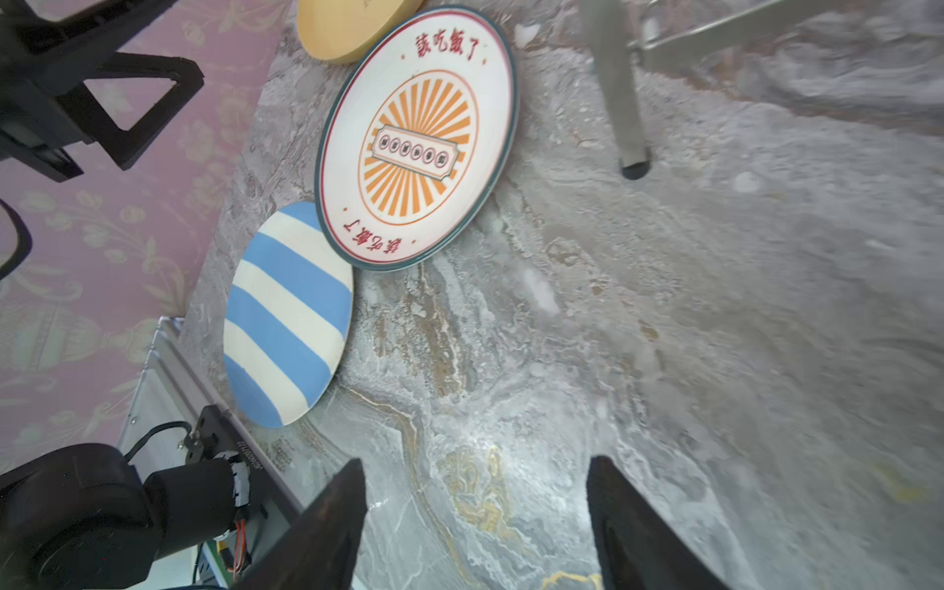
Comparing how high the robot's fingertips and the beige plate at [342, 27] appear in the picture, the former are lower.
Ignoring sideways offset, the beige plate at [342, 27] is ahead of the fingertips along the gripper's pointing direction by 38 centimetres.
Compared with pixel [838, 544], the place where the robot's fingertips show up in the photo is higher.
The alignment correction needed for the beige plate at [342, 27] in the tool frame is 14 centimetres left and 16 centimetres up.
